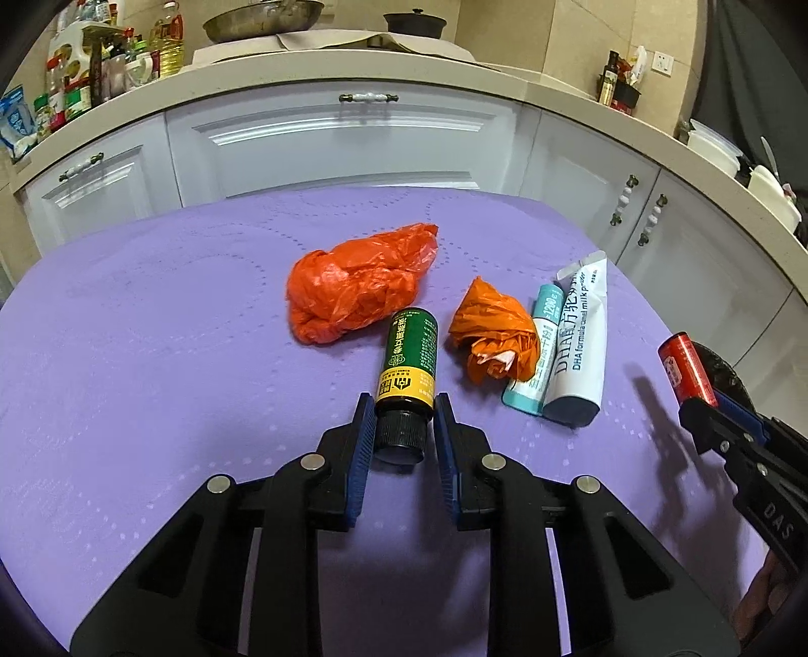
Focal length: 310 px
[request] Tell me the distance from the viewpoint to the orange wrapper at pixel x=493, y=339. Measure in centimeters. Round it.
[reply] 14 cm
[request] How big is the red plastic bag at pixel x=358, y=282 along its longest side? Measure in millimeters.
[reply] 82 mm
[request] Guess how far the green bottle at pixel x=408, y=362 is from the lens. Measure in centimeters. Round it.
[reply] 12 cm
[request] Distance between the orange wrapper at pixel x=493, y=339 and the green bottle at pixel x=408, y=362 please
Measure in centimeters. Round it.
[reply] 4 cm
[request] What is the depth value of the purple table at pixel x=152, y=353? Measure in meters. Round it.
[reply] 0.14 m
